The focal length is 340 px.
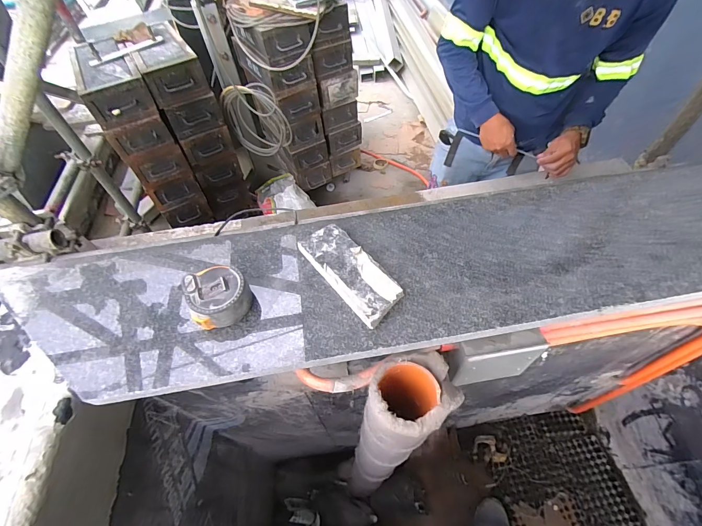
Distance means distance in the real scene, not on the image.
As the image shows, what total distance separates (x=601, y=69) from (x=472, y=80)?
35.7cm

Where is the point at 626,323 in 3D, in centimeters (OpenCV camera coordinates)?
(43.2, 9.4, 53.0)

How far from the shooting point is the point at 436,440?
3.830 ft

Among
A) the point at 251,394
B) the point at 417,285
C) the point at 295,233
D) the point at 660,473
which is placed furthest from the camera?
the point at 660,473

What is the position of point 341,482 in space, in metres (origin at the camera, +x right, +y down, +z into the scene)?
(-0.034, 0.764, 1.180)

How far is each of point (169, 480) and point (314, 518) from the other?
70.4 cm

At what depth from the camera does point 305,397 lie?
677 mm

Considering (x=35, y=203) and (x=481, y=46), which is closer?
(x=481, y=46)

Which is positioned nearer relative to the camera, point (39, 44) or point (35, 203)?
point (39, 44)

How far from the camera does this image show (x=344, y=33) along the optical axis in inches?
63.34

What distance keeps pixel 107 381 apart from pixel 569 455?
1505mm

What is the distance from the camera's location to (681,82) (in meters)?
1.24

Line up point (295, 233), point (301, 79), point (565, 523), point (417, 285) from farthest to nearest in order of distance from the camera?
point (301, 79), point (565, 523), point (295, 233), point (417, 285)

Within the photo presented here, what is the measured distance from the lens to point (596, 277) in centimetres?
42.1

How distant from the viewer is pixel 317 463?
119.7 cm

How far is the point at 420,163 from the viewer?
8.003 feet

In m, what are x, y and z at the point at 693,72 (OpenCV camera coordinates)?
(1.217, -0.679, 1.204)

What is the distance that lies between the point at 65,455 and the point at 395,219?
1.584 feet

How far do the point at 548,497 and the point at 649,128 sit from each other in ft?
4.82

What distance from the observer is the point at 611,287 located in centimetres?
41.2

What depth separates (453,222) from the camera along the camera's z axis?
482 mm

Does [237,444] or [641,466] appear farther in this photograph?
[641,466]

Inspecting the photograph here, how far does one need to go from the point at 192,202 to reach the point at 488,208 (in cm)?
157.3
